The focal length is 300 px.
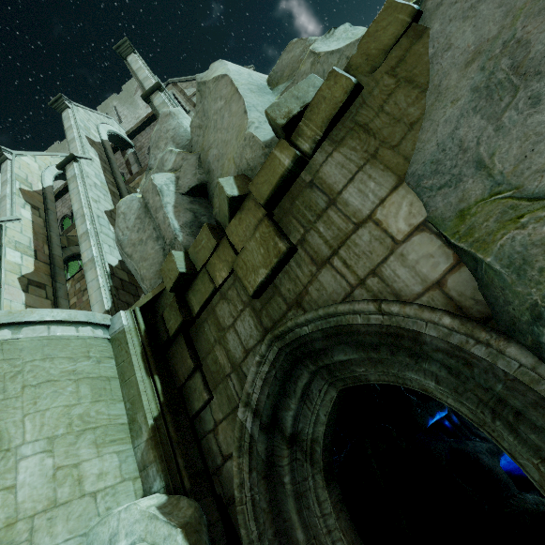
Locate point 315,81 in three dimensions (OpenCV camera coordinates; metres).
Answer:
(0.58, -2.57, 4.04)

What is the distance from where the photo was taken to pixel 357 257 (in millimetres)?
3353

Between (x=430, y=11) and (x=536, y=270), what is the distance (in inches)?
115

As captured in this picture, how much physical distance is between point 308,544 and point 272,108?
5719 millimetres

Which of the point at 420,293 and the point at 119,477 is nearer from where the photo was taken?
the point at 420,293

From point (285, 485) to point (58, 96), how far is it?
775 inches

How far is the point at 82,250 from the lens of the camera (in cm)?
921

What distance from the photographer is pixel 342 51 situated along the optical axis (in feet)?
13.4

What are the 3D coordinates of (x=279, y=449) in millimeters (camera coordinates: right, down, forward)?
(90, 2461, 4157)

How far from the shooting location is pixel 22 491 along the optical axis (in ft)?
10.8

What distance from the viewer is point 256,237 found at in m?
4.26

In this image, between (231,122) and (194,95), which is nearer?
(231,122)

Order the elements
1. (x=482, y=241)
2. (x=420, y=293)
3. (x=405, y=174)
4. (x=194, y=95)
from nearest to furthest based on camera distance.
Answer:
(x=482, y=241) < (x=420, y=293) < (x=405, y=174) < (x=194, y=95)

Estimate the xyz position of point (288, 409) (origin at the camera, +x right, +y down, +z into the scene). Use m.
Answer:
(0.22, 1.89, 4.13)

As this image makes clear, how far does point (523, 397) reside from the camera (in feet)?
7.56

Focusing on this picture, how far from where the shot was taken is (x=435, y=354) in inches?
107

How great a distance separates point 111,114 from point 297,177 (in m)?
31.6

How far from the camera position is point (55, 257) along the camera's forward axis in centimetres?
1370

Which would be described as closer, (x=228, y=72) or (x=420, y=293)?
(x=420, y=293)

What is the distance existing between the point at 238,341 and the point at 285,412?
1182 mm

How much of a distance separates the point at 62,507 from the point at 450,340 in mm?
4489

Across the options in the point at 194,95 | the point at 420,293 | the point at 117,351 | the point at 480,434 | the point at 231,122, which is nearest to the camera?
the point at 420,293

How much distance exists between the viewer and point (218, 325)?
16.0ft
